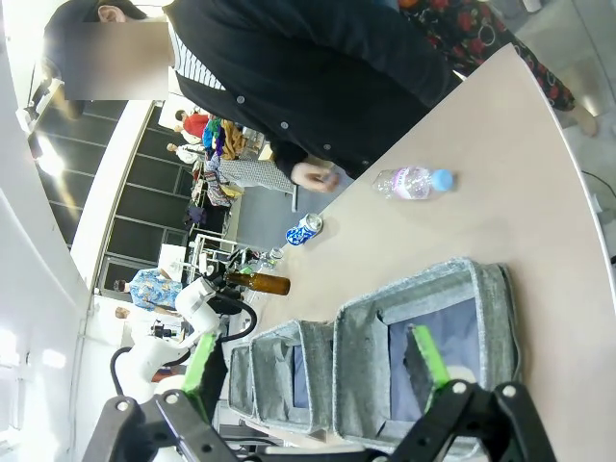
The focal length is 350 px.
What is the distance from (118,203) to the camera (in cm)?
552.0

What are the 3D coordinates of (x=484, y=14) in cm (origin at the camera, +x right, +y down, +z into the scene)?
(45.6, -57.6, 67.4)

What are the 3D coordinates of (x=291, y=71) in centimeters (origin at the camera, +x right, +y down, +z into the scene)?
(-2.8, -29.0, 55.3)

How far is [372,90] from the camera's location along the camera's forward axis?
1.942 feet

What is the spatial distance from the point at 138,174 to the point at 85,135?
51.81 inches

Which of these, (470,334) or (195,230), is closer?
(470,334)

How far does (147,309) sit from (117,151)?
3207 millimetres

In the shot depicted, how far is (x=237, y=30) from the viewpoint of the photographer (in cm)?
49.6

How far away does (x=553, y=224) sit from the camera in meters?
0.322

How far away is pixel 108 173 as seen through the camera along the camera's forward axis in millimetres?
5353

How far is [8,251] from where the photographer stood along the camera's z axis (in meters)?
2.122

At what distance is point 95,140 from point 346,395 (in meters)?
6.538

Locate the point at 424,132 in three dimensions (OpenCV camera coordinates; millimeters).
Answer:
(209, -190, 573)

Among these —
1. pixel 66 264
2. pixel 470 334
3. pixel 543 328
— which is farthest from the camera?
pixel 66 264

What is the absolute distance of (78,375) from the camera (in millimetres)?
4463

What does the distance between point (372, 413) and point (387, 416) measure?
2.9cm

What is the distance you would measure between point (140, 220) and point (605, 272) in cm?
633.7

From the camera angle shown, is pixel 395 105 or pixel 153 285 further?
pixel 153 285

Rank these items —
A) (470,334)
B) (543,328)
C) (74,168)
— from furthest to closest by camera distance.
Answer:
(74,168)
(470,334)
(543,328)

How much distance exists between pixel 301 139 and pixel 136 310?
5.048 metres

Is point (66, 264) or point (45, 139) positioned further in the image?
point (45, 139)

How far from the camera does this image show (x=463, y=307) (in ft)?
1.369

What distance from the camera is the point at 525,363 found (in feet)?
1.046
